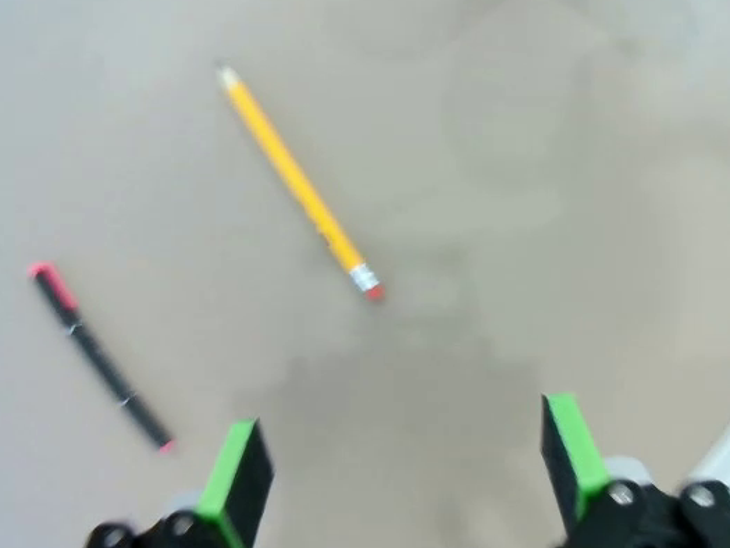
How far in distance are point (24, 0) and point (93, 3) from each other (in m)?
0.078

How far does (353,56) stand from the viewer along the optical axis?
0.263 meters

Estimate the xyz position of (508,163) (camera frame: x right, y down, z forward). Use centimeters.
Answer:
(7.6, -5.9, 25.7)

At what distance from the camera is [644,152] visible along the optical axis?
0.253 metres

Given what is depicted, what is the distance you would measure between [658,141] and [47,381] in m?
0.394

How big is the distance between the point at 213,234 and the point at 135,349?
0.079m

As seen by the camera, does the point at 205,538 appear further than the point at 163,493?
No

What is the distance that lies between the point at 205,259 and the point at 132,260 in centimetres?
4.5

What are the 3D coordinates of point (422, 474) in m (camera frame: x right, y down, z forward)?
(0.030, 0.107, 0.254)

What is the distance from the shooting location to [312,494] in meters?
0.256

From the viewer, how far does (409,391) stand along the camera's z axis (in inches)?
10.07

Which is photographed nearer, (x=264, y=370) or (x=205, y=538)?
(x=205, y=538)

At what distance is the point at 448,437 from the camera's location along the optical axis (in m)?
0.254

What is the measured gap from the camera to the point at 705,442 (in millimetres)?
246

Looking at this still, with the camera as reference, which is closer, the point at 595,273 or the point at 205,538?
the point at 205,538

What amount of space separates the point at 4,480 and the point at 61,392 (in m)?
0.093

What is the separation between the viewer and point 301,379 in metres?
0.258

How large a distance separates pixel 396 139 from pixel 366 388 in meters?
0.131

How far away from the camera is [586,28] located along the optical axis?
0.842ft

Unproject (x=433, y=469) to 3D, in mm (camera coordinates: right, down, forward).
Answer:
(35, 104, 254)

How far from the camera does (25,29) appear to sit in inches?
10.91
